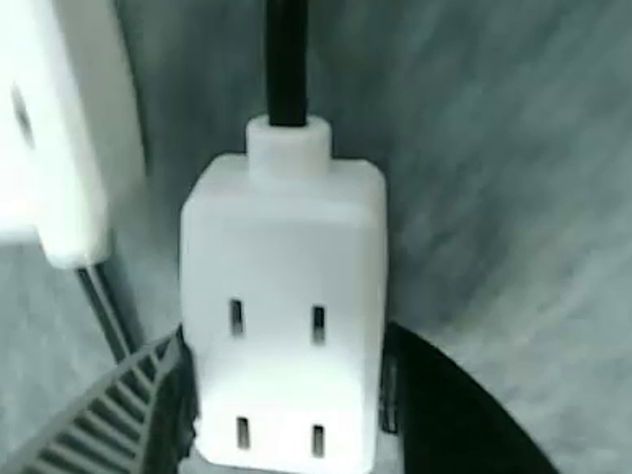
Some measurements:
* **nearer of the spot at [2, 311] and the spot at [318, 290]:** spot at [318, 290]
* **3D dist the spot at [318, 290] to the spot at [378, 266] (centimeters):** 0.9
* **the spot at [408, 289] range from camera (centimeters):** 13.0
